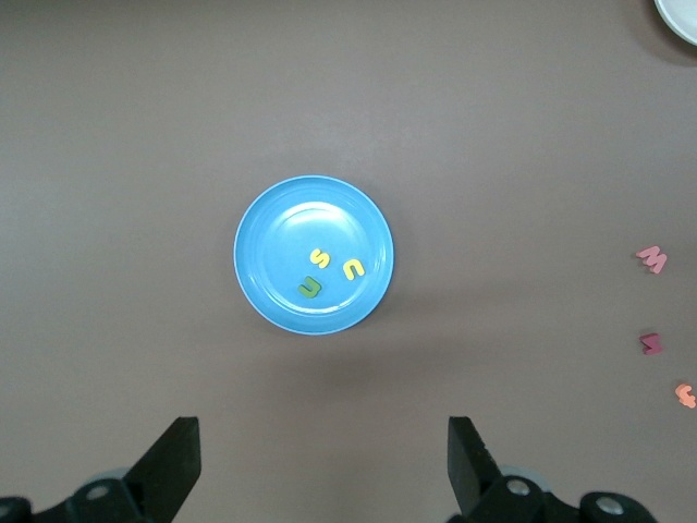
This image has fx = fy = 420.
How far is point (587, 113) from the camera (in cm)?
51.3
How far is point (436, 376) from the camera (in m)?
0.56
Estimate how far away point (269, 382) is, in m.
0.57
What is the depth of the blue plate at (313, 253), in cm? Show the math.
Physical span ≈ 19.9 cm
Edges: (233, 254), (393, 254)
Apparent span = 393 − 233 = 160 px
Distance = focal length × physical span ÷ apparent span = 420 × 19.9 ÷ 160 = 52.2 cm
